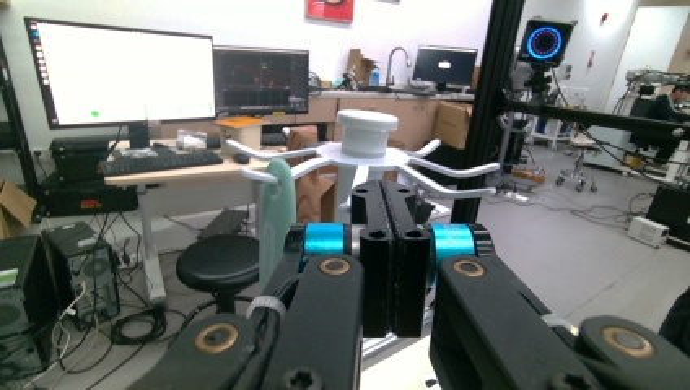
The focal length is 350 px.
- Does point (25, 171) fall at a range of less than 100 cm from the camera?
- no
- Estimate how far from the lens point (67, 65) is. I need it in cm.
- roughly 122 cm
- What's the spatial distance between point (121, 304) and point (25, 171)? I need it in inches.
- roughly 52 in
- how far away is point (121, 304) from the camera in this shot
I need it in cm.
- roughly 156 cm
